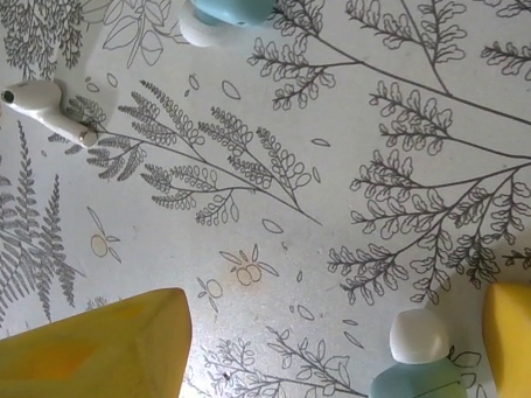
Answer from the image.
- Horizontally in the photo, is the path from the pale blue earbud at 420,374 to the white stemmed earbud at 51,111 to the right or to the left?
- Left
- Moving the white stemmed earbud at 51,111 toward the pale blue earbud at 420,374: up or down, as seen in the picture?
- Down
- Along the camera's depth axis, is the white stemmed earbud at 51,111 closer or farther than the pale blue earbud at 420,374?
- Farther
